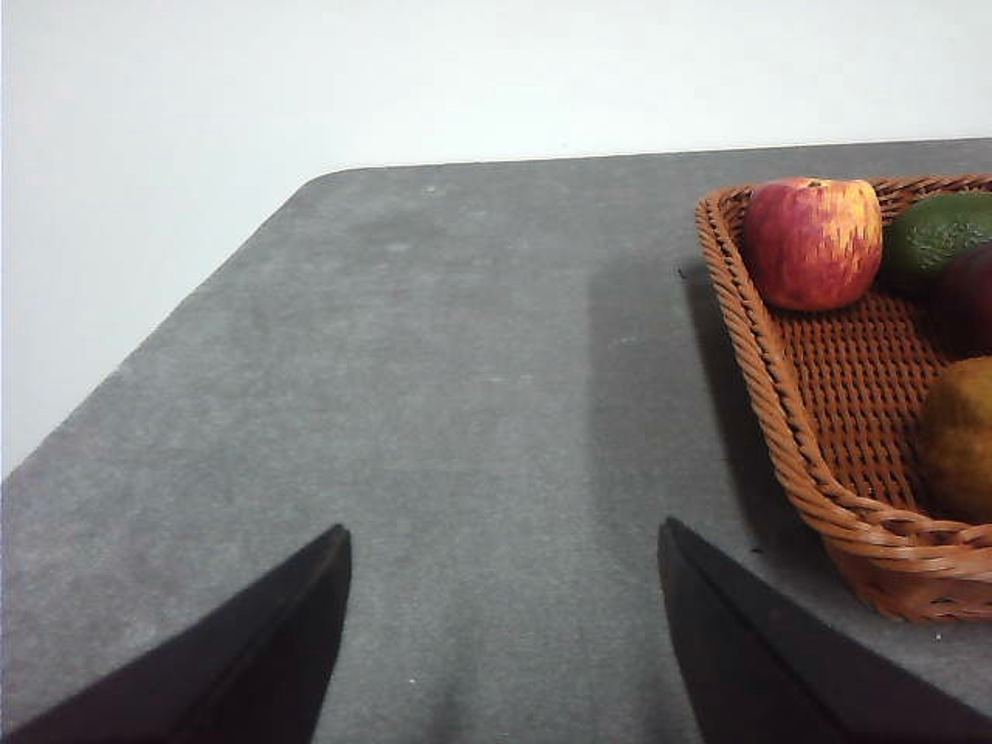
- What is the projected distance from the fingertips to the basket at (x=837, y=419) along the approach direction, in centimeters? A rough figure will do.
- 18 centimeters
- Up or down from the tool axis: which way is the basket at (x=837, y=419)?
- down
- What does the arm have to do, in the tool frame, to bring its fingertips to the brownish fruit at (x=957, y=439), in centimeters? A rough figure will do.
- 16 centimeters right; 4 centimeters down; 12 centimeters forward
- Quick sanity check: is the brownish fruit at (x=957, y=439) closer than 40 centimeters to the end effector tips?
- yes
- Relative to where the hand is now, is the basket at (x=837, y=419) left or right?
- right
